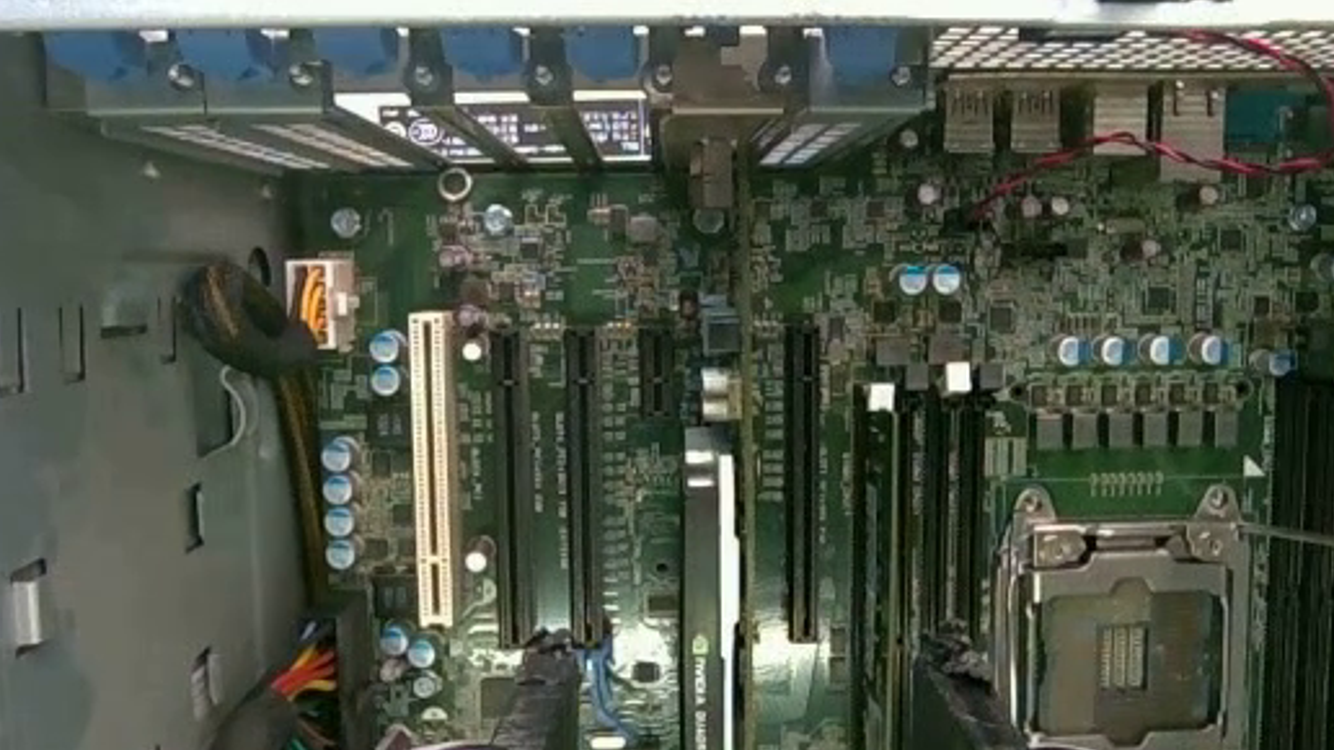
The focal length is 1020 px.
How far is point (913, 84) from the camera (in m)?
0.18
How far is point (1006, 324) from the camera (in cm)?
28.9
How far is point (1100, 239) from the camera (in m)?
0.29
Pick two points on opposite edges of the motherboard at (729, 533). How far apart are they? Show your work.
True size ≈ 27.4 cm
Edges: (330, 568), (1278, 485)
Apparent size = √((1278 - 330)² + (568 - 485)²) = 952 px
